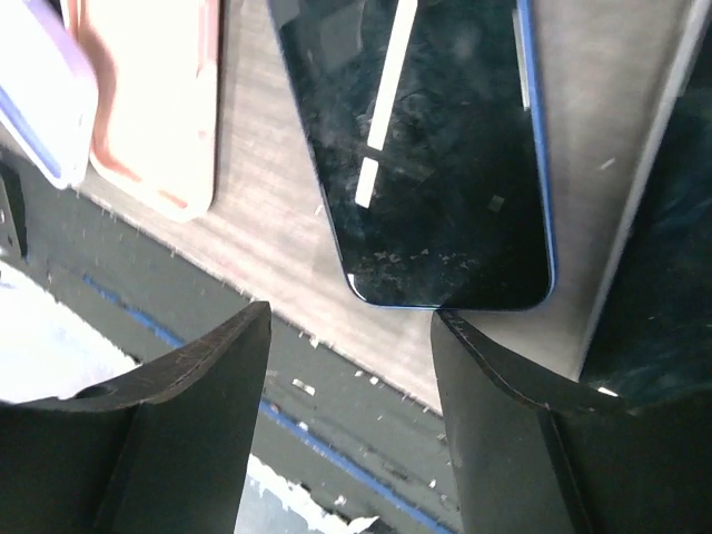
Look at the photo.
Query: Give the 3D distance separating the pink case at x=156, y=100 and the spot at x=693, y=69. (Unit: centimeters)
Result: 18.2
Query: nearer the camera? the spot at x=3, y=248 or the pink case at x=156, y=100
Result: pink case at x=156, y=100
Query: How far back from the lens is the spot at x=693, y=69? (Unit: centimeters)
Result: 9.2
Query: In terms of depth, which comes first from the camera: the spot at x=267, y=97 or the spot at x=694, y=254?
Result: spot at x=694, y=254
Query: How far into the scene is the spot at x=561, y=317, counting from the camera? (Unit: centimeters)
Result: 12.9
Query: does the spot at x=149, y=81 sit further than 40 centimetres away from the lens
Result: No.
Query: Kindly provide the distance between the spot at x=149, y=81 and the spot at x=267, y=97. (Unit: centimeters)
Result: 6.3
